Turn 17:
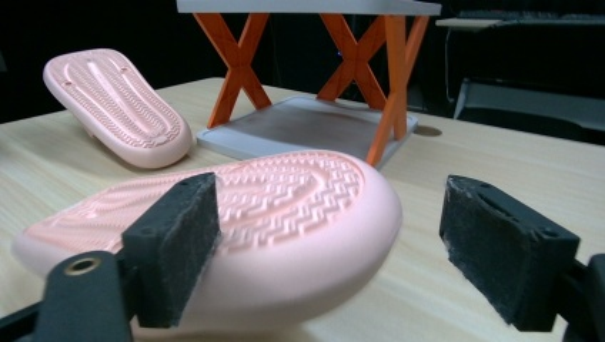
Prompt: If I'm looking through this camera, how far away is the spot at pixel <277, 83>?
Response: 184.9 cm.

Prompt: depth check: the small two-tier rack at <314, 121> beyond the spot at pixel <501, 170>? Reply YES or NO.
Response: YES.

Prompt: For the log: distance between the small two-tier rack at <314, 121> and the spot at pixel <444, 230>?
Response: 38.5 cm.

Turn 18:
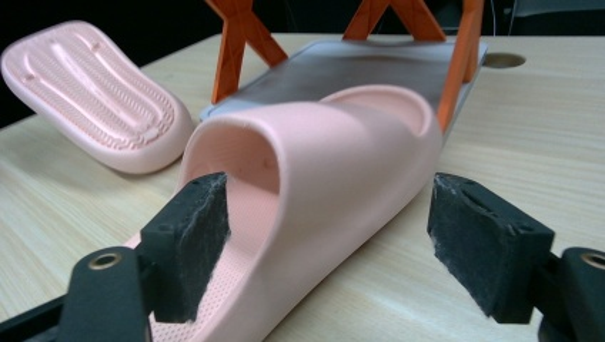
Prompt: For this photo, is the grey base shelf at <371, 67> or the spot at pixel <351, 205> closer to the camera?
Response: The spot at pixel <351, 205>.

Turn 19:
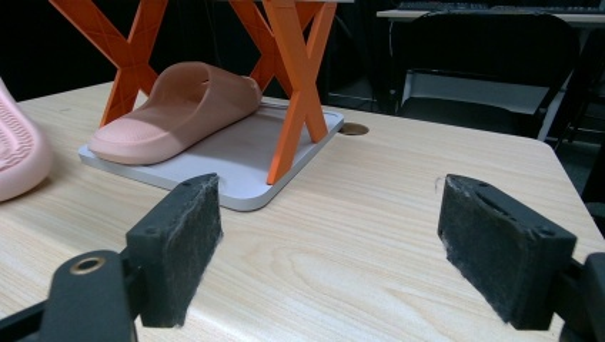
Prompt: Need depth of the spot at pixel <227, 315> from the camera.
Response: 18.1 cm.

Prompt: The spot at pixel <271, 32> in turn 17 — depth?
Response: 171.8 cm.

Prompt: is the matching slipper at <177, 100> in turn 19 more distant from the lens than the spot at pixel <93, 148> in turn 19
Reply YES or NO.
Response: YES.

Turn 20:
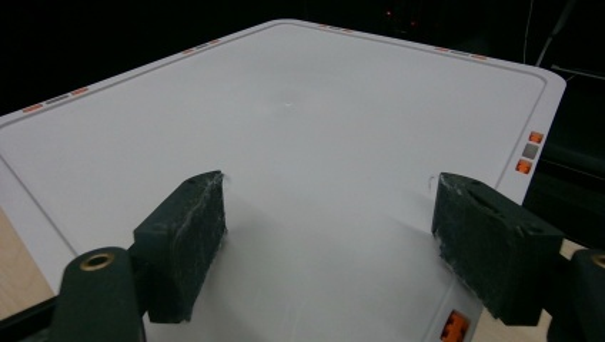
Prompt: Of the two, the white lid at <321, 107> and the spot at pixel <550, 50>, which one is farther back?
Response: The spot at pixel <550, 50>.

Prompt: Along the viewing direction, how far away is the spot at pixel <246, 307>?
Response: 8.2 cm.

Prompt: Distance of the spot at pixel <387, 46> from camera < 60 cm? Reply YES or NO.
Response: YES.

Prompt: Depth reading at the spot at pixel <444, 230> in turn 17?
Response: 9.7 cm.

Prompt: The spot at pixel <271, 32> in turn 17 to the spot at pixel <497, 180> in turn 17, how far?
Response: 163.1 cm.

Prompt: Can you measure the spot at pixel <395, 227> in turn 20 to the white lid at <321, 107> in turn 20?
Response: 9.7 cm.

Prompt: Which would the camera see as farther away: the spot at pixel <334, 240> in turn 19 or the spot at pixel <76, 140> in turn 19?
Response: The spot at pixel <76, 140> in turn 19.

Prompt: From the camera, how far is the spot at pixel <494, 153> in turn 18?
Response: 22.3 cm.

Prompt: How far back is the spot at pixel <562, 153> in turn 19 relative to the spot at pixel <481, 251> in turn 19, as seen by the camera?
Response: 178.4 cm.

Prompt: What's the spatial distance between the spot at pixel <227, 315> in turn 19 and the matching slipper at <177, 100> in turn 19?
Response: 31.7 cm.

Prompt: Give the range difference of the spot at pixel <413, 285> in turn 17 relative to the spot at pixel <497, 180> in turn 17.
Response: -13.2 cm.

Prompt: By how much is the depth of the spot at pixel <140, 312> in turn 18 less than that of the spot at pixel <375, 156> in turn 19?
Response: 31.8 cm.

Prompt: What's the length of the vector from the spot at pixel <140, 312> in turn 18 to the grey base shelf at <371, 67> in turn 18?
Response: 35.9 cm.

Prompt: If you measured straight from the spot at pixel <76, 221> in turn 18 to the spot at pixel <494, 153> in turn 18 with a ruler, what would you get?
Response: 32.0 cm.

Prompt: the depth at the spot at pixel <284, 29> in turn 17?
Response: 170.2 cm.

